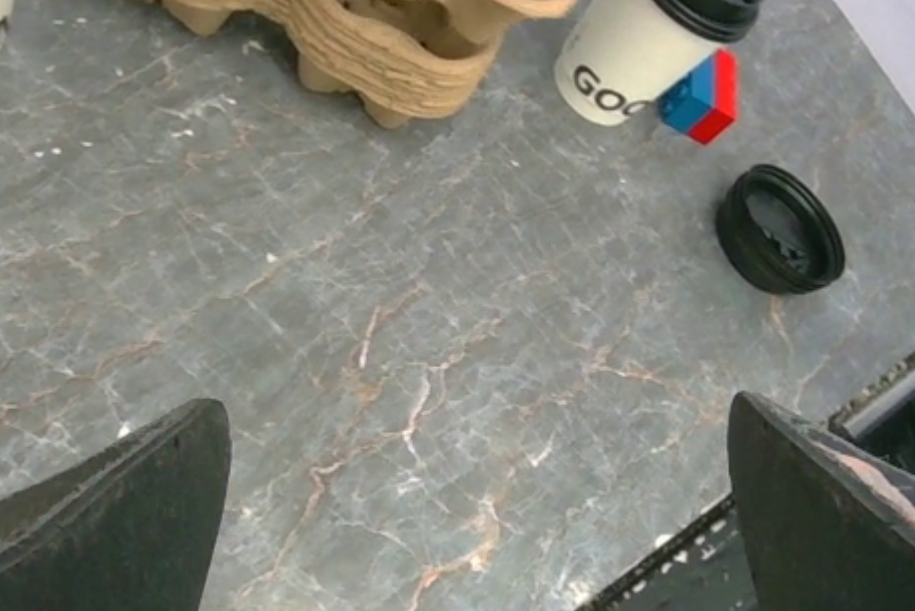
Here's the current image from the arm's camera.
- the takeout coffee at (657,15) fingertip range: 38.6 cm.
